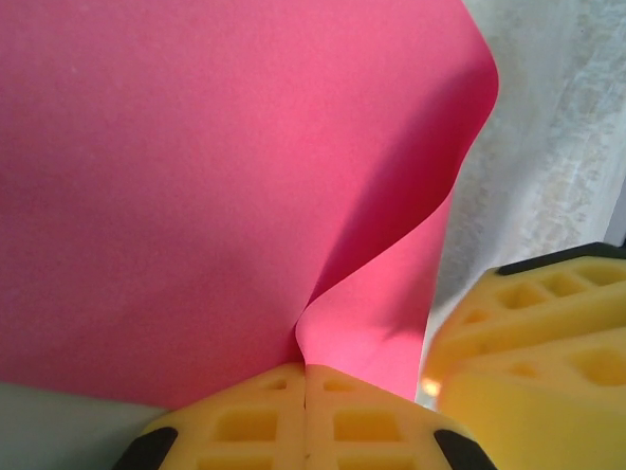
The thin magenta-pink paper square located at [183, 167] is how far from the camera in inches?
2.2

For this photo, is point [539, 149] or point [545, 276] closer to the camera?
point [545, 276]

I need to know: is point [158, 287] nearer the camera than point [620, 101] is? Return a boolean.
true

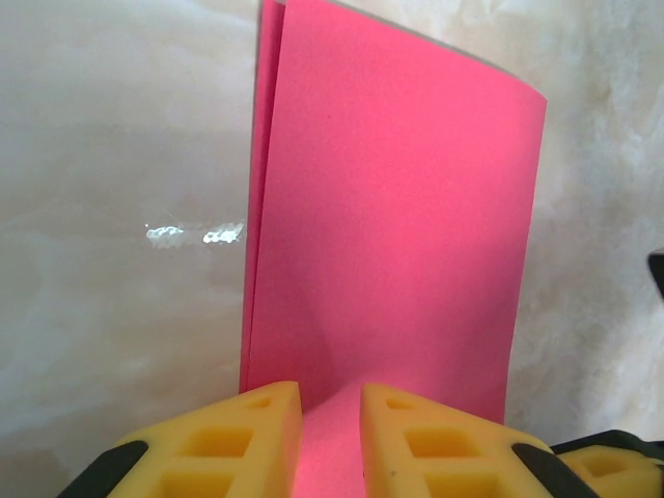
Point [87, 48] is how far from the camera in inches?
2.6

For this photo, is point [445, 183] or point [532, 264] closer to the camera?
point [445, 183]

I need to know: is point [328, 354] nearer the camera than point [564, 413] is? Return a boolean.
true

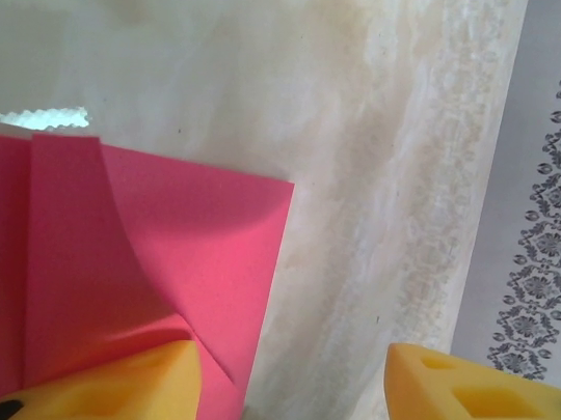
The paper located at [171, 250] is how far from the camera in inches?
3.4

For this photo, is point [518, 359] or point [230, 395] closer to the camera?
point [230, 395]

I need to know: is point [246, 46] nearer the camera than point [453, 109] is? Return a boolean.
true

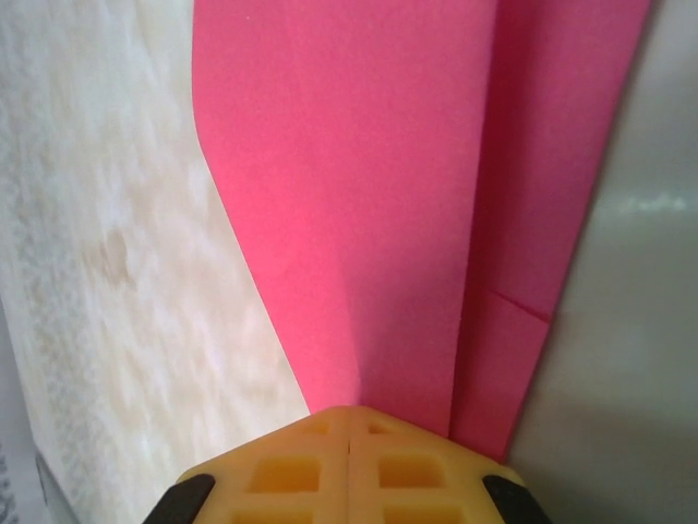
The paper plane located at [360, 197] is how far from the camera in inches?
3.2

For this photo, is point [269, 344] or point [642, 131] closer to the camera?
point [642, 131]

I need to know: is point [272, 250] nearer the camera than point [31, 334] is? Return a boolean.
true

